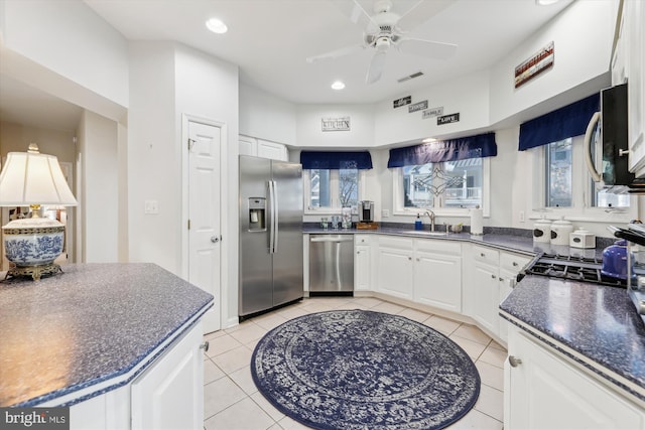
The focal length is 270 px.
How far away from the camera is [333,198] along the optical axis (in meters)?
4.30

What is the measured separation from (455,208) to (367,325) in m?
1.92

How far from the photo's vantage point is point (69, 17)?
1.83m

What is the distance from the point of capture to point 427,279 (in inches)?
121

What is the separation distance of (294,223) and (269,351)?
5.08 ft

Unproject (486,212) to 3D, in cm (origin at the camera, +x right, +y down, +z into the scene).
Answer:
(196, -2, 324)

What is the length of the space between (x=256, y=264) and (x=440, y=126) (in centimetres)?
273

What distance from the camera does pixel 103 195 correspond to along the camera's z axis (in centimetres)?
353

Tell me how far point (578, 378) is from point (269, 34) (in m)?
2.80

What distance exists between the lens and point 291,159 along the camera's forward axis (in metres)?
4.19

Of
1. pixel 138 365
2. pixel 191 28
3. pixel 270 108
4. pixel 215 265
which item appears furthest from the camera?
pixel 270 108

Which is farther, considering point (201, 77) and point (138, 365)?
point (201, 77)

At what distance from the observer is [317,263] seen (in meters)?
3.64

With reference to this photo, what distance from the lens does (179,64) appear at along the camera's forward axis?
7.92 ft

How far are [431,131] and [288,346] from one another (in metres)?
2.93

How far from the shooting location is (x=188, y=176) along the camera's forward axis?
8.20ft

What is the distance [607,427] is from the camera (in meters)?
0.69

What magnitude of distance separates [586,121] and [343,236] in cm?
257

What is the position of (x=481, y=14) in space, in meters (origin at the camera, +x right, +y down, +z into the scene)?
(1.21, -1.53, 2.06)

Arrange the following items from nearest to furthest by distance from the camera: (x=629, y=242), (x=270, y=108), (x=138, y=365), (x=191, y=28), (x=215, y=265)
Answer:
(x=138, y=365), (x=629, y=242), (x=191, y=28), (x=215, y=265), (x=270, y=108)

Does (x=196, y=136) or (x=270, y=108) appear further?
(x=270, y=108)

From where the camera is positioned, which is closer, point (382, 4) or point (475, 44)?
point (382, 4)

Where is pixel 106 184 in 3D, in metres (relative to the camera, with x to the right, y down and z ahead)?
(-2.83, -0.40, 3.55)
